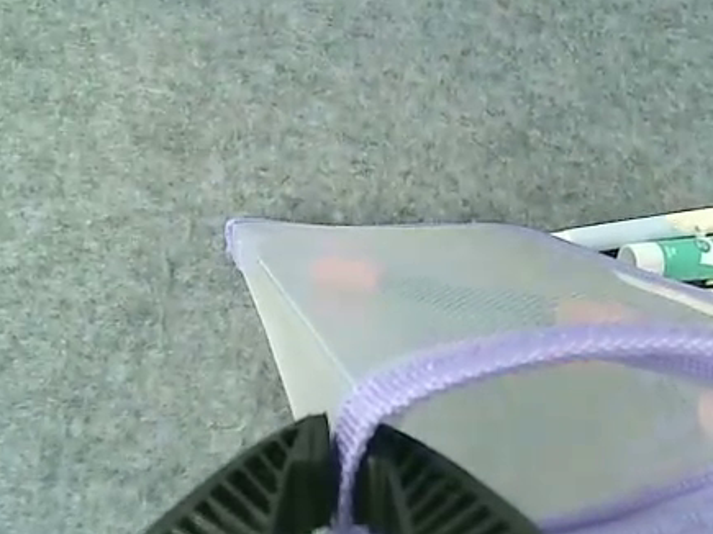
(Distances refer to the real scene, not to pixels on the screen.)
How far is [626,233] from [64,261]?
24.4 centimetres

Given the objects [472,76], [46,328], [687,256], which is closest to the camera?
[46,328]

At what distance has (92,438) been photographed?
29.2 cm

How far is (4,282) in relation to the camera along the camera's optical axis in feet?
0.993

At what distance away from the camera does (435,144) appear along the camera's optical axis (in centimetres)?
34.5

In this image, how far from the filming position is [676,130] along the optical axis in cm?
36.4

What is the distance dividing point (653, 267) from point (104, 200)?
0.780 ft

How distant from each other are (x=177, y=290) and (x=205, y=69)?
0.332 feet

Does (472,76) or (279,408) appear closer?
(279,408)

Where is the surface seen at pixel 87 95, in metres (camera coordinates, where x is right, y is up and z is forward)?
(-0.115, 0.073, 0.328)

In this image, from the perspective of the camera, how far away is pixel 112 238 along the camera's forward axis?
1.026ft

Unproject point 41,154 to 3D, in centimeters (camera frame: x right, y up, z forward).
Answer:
(-13.1, 4.6, 31.9)

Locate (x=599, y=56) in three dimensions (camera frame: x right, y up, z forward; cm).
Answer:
(12.0, 10.3, 36.9)

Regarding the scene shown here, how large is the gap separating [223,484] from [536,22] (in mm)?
321

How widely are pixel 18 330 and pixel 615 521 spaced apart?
0.244 m

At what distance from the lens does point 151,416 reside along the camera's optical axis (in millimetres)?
296

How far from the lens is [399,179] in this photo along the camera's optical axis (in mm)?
338

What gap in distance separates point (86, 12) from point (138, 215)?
0.095 meters

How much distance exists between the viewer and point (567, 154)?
35.3 cm

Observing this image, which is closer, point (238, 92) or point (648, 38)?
point (238, 92)

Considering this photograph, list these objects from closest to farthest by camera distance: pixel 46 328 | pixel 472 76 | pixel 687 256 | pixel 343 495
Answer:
1. pixel 343 495
2. pixel 46 328
3. pixel 687 256
4. pixel 472 76

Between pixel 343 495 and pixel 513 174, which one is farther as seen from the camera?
pixel 513 174

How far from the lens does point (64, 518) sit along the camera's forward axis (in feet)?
0.927
